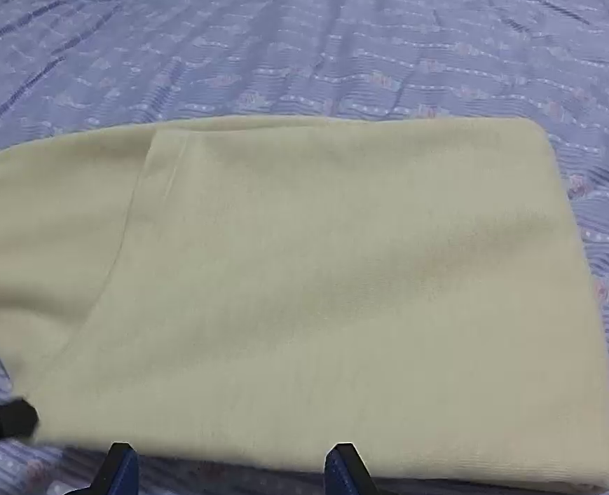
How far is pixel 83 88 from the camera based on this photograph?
0.526 m

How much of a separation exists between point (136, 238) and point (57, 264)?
3.09 inches

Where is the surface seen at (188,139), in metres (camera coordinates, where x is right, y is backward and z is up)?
(-0.087, -0.321, 0.087)

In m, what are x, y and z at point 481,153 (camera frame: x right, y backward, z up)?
(0.122, -0.278, 0.068)

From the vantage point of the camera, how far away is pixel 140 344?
0.221 meters

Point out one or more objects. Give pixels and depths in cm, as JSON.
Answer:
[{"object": "purple flowered bedsheet", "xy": [434, 30], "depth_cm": 47.9}]

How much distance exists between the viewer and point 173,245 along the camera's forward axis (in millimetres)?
267

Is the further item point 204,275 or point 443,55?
point 443,55

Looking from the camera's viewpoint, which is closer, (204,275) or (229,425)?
(229,425)

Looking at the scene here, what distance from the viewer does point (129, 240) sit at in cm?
27.6

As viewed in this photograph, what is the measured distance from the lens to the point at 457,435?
176 millimetres

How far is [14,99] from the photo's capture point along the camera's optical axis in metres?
0.589

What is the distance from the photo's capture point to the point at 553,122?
1.129ft

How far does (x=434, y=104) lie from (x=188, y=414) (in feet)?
1.059

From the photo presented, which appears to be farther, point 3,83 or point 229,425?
point 3,83

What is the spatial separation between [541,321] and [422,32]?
1.304 ft

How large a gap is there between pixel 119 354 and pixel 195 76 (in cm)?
35.5

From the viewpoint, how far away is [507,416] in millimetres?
180
